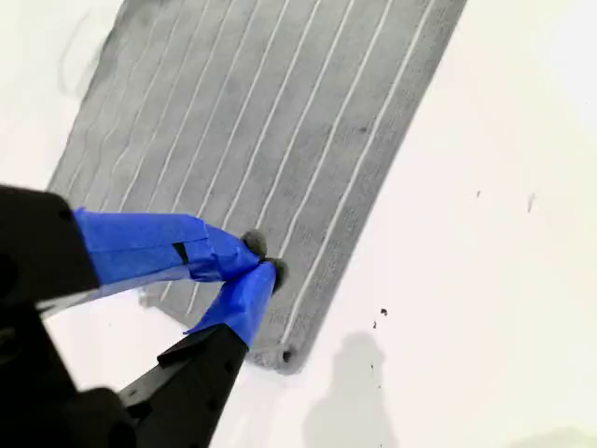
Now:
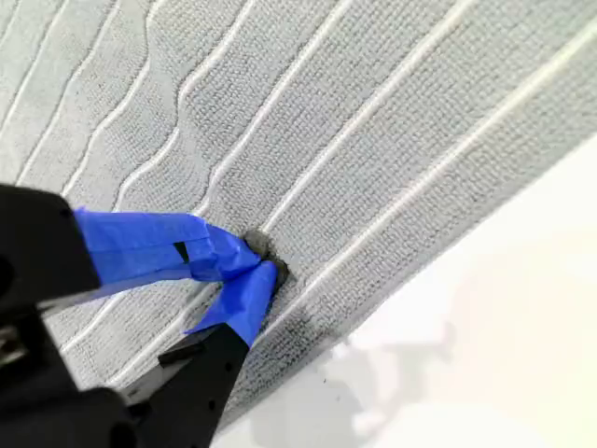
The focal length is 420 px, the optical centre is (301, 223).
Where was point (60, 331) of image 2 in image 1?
hidden
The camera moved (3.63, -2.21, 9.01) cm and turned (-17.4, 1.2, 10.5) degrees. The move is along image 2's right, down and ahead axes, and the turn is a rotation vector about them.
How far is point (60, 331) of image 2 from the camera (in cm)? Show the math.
Same point in image 1: hidden, so can't triangulate
Depth ≈ 19.3 cm
